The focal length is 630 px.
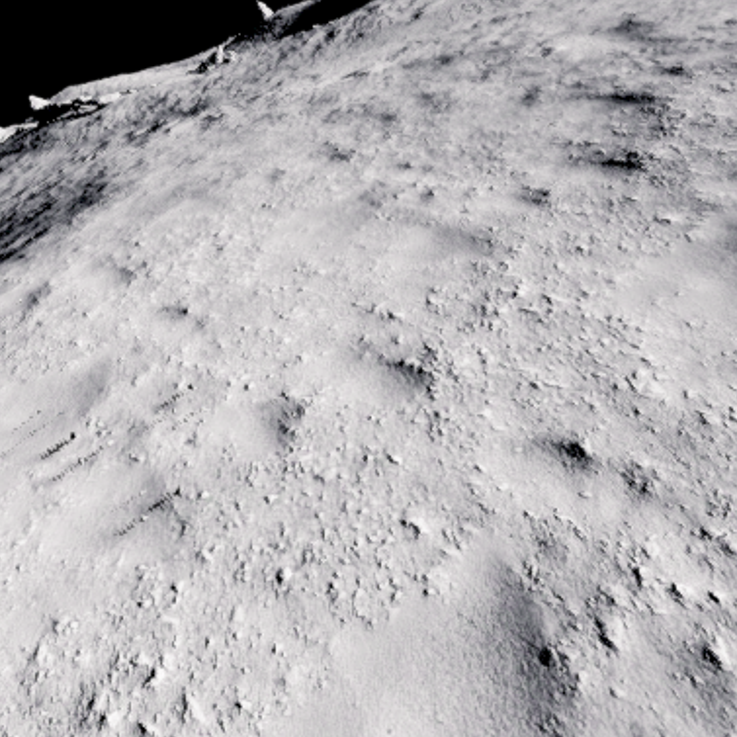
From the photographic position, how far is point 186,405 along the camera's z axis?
5264 millimetres

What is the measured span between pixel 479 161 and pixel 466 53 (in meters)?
7.67

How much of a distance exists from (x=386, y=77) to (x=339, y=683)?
15.0m

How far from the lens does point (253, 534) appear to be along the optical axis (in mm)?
4068

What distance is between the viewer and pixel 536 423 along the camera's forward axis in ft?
14.5

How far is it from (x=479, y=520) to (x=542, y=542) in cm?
36

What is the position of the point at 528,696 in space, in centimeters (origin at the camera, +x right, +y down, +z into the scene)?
(73, 153, 310)

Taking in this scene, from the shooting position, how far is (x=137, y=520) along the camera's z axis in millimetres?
4280

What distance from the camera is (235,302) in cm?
654

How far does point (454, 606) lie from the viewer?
11.4ft

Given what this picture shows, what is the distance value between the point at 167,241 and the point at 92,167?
11830 millimetres

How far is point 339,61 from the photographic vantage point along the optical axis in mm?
22098

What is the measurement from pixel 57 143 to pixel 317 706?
99.5 ft

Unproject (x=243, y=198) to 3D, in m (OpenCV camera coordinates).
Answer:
(-1.86, -2.50, 8.92)

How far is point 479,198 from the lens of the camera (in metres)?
7.46

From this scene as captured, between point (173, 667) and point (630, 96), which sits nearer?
point (173, 667)

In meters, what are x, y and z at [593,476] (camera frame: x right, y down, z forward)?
(1.33, 0.64, 4.03)

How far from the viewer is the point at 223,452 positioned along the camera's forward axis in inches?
186

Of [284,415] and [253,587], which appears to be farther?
[284,415]

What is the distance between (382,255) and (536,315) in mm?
1985

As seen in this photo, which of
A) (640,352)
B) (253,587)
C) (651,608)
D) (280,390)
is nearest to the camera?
(651,608)

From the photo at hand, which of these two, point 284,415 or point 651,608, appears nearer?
point 651,608

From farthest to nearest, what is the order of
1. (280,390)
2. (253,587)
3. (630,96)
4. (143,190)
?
(143,190) → (630,96) → (280,390) → (253,587)
